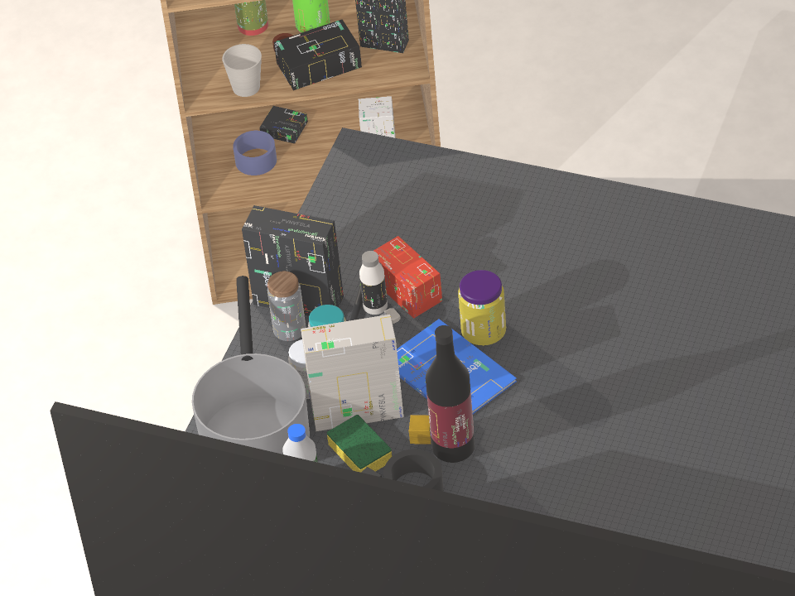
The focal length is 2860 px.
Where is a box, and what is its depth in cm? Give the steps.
Position in the image: (293, 254)
Edge pixels: (247, 264), (338, 253)
Size in pixels = √((338 - 247)² + (264 - 253)²) = 92 px
Actual size ≈ 17.0 cm
Depth = focal length · actual size / size in pixels = 2860 · 17.0 / 92 = 528.5 cm
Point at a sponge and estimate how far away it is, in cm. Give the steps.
Position in the image: (358, 444)
Edge pixels: (344, 460), (374, 431)
Size in pixels = √((374 - 344)² + (460 - 431)²) = 42 px
Actual size ≈ 7.5 cm
Depth = focal length · actual size / size in pixels = 2860 · 7.5 / 42 = 510.7 cm
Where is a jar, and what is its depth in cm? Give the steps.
Position in the image: (482, 307)
Edge pixels: (479, 270), (484, 344)
Size in pixels = √((484 - 479)² + (344 - 270)²) = 74 px
Actual size ≈ 13.8 cm
Depth = focal length · actual size / size in pixels = 2860 · 13.8 / 74 = 533.4 cm
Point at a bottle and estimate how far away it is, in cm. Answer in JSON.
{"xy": [373, 284], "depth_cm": 521.2}
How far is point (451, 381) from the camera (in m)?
4.874
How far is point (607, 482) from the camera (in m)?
4.965
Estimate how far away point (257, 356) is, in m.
5.071
